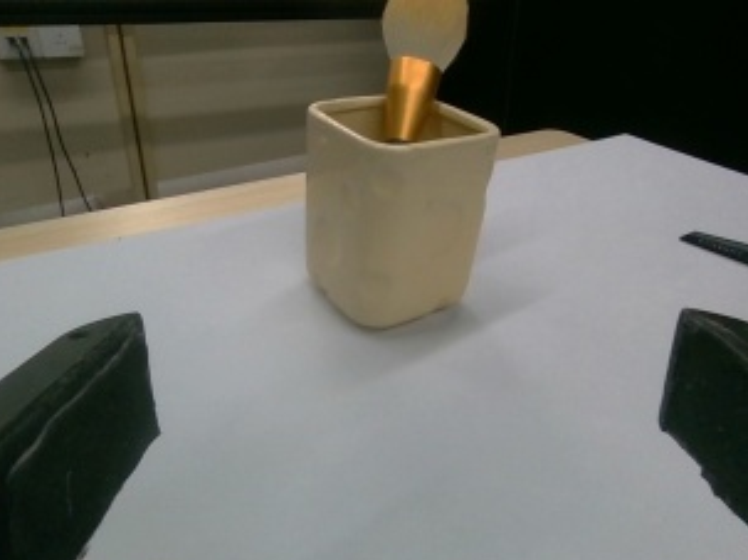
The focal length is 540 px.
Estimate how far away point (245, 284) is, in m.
0.335
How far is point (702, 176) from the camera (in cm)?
55.0
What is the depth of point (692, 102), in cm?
101.6
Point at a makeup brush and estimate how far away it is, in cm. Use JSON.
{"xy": [420, 55], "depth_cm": 29.1}
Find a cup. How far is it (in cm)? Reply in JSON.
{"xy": [393, 193], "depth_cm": 25.0}
